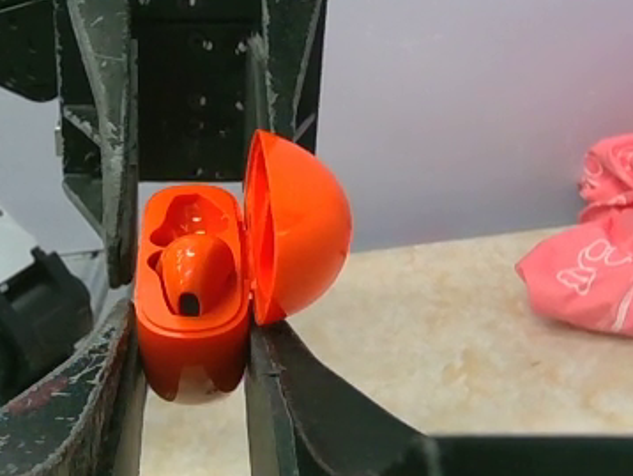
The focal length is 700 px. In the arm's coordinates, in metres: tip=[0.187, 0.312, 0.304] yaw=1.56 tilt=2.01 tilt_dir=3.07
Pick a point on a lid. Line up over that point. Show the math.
Lid: pixel (299, 218)
Where the gripper would land: (205, 313)
Error right in the image ≈ 0.020 m
Error up in the image ≈ -0.021 m (measured parallel to the ground, though from here the point appears above the landing spot)
Image right, in the arm's axes = (cos(yaw), sin(yaw)) = (cos(1.56), sin(1.56)) = (0.011, 1.000)
Image up, in the arm's axes = (-sin(yaw), cos(yaw)) = (-1.000, 0.011)
Move = error right × image right + error up × image up = 0.020 × (0.011, 1.000) + (-0.021) × (-1.000, 0.011) = (0.021, 0.020) m
New position = tip + move = (0.187, 0.312) + (0.021, 0.020) = (0.208, 0.332) m
Length of the move = √(0.021² + 0.020²) = 0.029 m
Lined up before moving (within 0.02 m)? 0.029 ≥ 0.02, so no
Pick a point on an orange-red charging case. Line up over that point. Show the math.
Orange-red charging case: pixel (216, 257)
Where the gripper would land: (205, 313)
Error right in the image ≈ 0.005 m
Error up in the image ≈ -0.021 m (measured parallel to the ground, though from here the point appears above the landing spot)
Image right, in the arm's axes = (cos(yaw), sin(yaw)) = (cos(1.56), sin(1.56)) = (0.011, 1.000)
Image up, in the arm's axes = (-sin(yaw), cos(yaw)) = (-1.000, 0.011)
Move = error right × image right + error up × image up = 0.005 × (0.011, 1.000) + (-0.021) × (-1.000, 0.011) = (0.021, 0.005) m
New position = tip + move = (0.187, 0.312) + (0.021, 0.005) = (0.208, 0.317) m
Length of the move = √(0.021² + 0.005²) = 0.022 m
Lined up before moving (within 0.02 m)? 0.022 ≥ 0.02, so no
